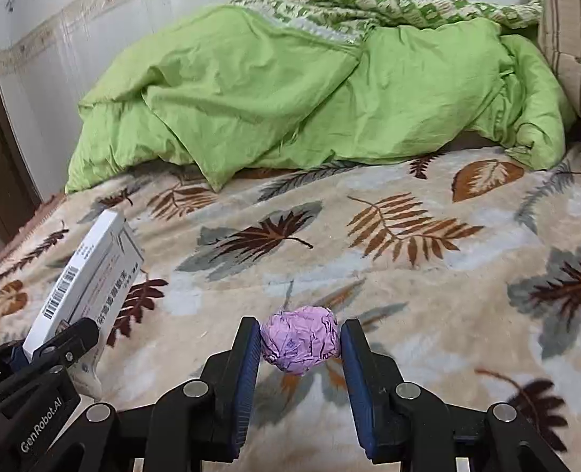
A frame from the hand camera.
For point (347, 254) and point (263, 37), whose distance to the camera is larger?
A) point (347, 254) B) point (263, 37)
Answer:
B
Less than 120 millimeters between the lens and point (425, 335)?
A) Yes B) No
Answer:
B
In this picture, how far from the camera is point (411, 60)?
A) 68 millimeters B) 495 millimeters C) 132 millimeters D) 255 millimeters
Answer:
B
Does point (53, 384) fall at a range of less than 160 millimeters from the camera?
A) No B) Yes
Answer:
B
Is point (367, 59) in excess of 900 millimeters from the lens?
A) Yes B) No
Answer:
B
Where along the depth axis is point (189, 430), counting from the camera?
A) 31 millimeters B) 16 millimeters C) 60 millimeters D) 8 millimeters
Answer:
C
